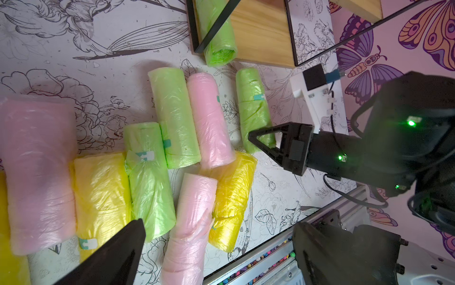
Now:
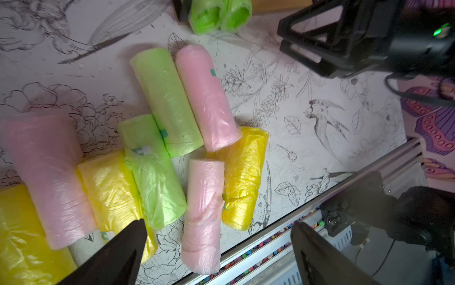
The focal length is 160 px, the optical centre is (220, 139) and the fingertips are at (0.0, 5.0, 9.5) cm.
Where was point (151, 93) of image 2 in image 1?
[163, 105]
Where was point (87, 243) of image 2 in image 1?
[50, 255]
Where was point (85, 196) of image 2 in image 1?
[73, 195]
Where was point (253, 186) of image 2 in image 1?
[241, 207]
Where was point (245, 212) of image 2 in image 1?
[231, 232]
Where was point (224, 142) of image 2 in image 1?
[220, 161]
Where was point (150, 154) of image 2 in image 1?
[152, 161]
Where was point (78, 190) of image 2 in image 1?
[67, 187]
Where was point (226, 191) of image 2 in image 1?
[215, 209]
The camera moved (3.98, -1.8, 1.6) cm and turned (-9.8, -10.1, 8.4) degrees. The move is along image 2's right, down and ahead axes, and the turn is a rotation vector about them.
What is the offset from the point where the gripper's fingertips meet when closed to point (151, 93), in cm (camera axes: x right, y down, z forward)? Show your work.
Match in image 1: (163, 105)
Lens distortion: small
Corrected for the turn = (163, 105) rotated by (9.8, 10.1, -8.4) degrees = (185, 84)
Shift in x = 185 - 151 = 34 px
Pixels from centre = 185 - 220 = -35 px
Depth = (focal length · move right - pixels from centre · move ahead) / shift = (160 · 3.98 - (-35) · 1.6) / 34 = (636.8 - (-56)) / 34 = 692.8 / 34 = 20.4 cm
Right of the camera ≈ -8.7 cm
Down from the camera ≈ -5.5 cm
From the fingertips = (right, down, depth) - fingertips = (-8.7, -5.5, 20.4) - (0.0, 5.0, 9.5) = (-8.7, -10.5, 10.9) cm
Between the fingers? no
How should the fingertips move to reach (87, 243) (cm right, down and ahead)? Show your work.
Match in image 1: (50, 255)
Lens distortion: small
Corrected for the turn = (50, 255) rotated by (9.8, 10.1, -8.4) degrees = (125, 222)
Shift in x = 125 - 87 = 38 px
Pixels from centre = 125 - 220 = -95 px
Depth = (focal length · move right - pixels from centre · move ahead) / shift = (160 · 3.98 - (-95) · 1.6) / 38 = (636.8 - (-152)) / 38 = 788.8 / 38 = 20.8 cm
Right of the camera ≈ -17.3 cm
Down from the camera ≈ 12.7 cm
From the fingertips = (right, down, depth) - fingertips = (-17.3, 12.7, 20.8) - (0.0, 5.0, 9.5) = (-17.3, 7.7, 11.3) cm
Between the fingers? no
